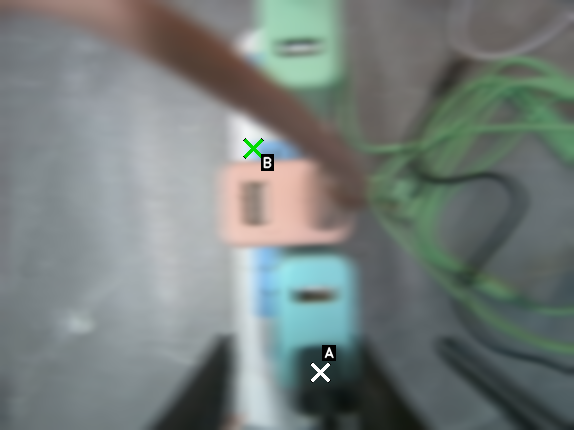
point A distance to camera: 6.8 cm
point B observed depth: 11.8 cm
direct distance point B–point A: 9.1 cm
